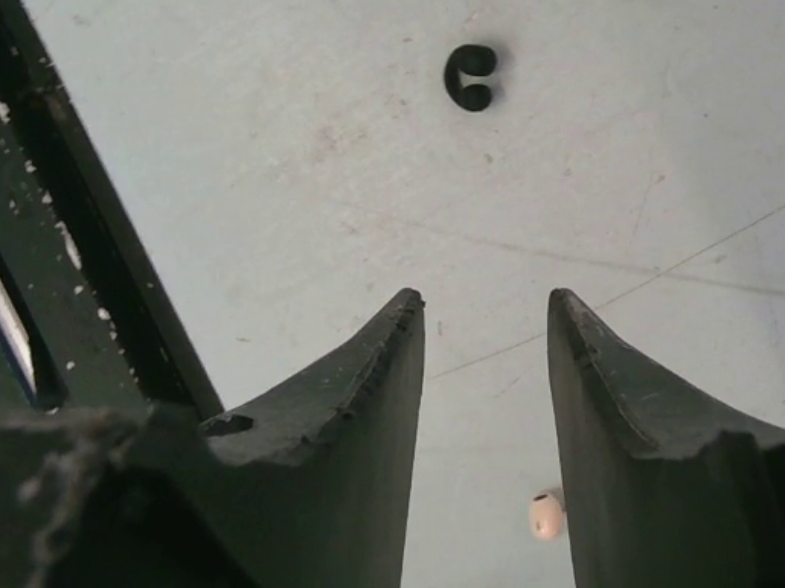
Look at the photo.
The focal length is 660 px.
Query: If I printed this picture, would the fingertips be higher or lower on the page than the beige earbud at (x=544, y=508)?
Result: Higher
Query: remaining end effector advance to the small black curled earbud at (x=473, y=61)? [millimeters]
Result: 136 millimetres
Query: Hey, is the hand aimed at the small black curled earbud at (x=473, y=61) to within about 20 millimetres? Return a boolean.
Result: False
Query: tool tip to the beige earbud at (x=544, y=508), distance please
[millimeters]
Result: 167 millimetres
